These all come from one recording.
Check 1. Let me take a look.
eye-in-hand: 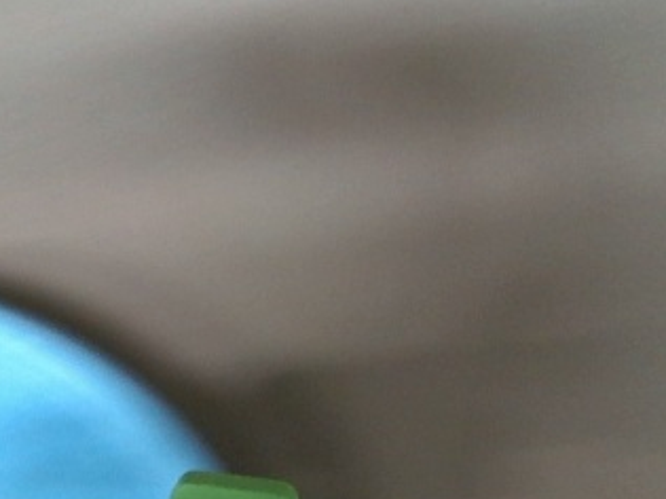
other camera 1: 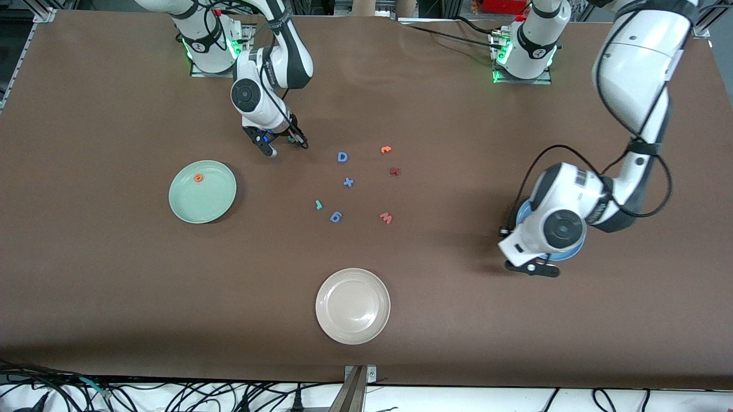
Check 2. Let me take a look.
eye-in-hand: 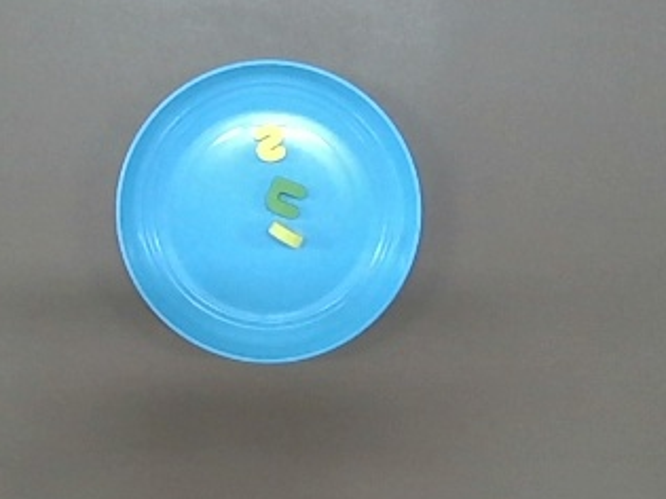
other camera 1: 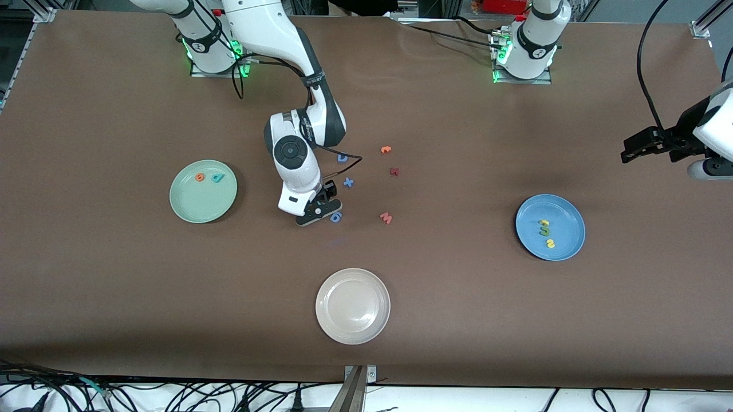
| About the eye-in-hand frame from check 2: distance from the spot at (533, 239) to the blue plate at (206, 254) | 0.224 m |
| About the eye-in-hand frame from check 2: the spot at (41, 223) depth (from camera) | 0.543 m |
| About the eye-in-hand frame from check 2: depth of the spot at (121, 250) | 0.520 m |
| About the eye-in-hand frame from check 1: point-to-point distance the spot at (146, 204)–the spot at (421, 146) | 0.068 m |
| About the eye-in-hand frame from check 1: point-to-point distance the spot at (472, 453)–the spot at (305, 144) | 0.092 m |
